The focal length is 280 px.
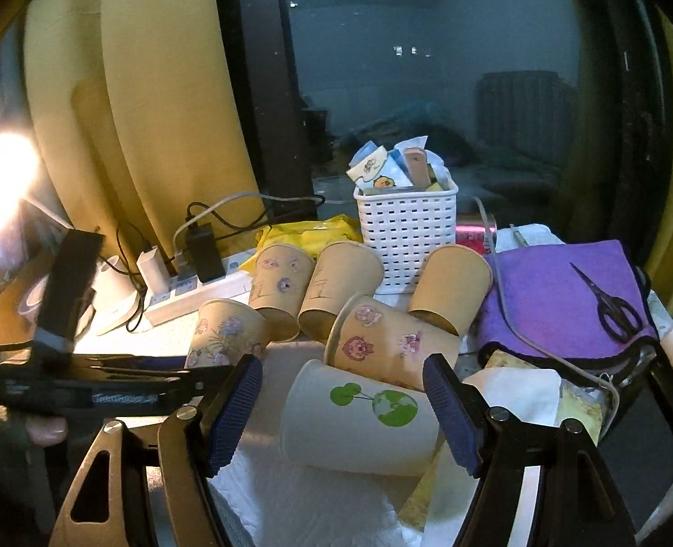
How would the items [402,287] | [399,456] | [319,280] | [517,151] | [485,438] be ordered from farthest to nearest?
[517,151], [402,287], [319,280], [399,456], [485,438]

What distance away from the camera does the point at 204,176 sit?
0.309m

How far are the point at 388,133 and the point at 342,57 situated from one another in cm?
12.2

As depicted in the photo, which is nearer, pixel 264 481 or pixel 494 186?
pixel 264 481

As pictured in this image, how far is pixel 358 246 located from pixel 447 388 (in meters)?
0.195

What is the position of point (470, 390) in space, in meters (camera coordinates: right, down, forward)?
(0.046, 0.040, 0.082)

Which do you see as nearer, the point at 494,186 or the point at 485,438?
the point at 485,438

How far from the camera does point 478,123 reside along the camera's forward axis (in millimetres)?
333

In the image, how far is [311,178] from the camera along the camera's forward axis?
364 millimetres

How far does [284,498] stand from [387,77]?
44.1 cm

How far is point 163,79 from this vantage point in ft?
0.673

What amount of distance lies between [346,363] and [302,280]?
0.385 ft

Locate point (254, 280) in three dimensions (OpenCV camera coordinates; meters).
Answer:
(-0.083, 0.007, 0.273)

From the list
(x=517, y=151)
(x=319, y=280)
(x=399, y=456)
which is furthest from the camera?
(x=517, y=151)

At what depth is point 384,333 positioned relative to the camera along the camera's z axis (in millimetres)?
175

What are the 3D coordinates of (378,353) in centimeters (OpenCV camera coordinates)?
(2.6, 5.0, 16.8)

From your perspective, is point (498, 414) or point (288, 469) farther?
point (288, 469)

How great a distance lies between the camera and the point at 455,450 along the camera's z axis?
0.072 m

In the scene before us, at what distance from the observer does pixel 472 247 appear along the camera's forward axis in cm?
31.2

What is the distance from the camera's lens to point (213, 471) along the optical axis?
0.189ft

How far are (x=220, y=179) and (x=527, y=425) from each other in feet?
1.209

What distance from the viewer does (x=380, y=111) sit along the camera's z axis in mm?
318

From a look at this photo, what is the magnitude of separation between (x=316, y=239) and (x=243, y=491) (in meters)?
0.258
